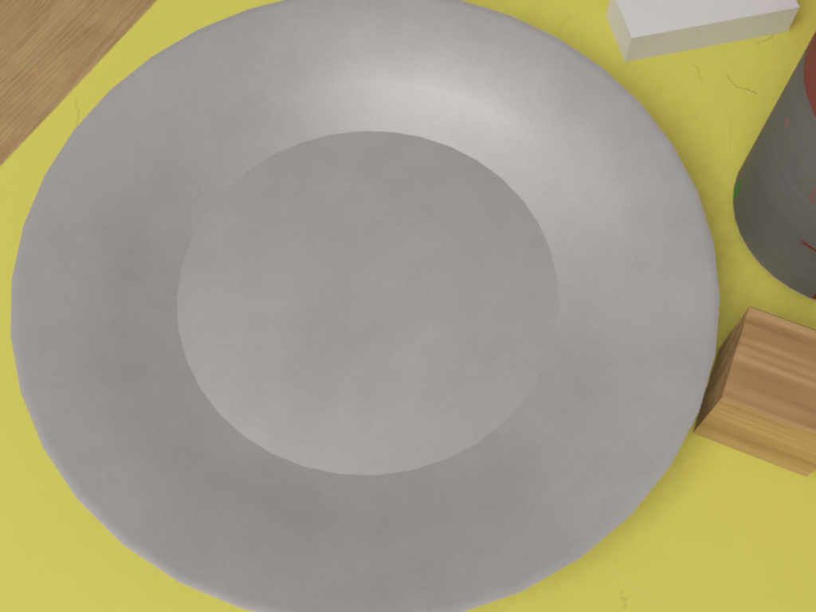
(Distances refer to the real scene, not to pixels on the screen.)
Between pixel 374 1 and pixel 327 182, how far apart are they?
71mm

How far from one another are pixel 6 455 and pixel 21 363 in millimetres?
34

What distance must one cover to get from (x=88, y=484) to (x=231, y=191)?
0.117 m

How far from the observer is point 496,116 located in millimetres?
367

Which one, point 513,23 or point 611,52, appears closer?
point 513,23

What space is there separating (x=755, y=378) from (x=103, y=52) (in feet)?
4.425

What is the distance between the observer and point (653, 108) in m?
0.381

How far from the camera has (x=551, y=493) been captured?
0.302 metres

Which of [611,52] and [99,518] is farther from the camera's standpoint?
[611,52]

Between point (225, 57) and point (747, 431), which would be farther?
point (225, 57)

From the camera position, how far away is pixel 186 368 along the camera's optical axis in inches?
13.03

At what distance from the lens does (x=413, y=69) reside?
14.64 inches

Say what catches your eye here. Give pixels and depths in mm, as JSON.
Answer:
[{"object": "plate", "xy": [364, 307], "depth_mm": 341}]

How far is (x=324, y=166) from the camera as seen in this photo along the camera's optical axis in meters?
0.364

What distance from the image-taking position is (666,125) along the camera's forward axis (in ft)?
1.238

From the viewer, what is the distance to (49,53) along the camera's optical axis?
1467mm

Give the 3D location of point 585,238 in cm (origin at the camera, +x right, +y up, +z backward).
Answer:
(6.1, 2.3, -34.7)

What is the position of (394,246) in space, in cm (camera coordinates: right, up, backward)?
(-0.5, 2.1, -35.1)
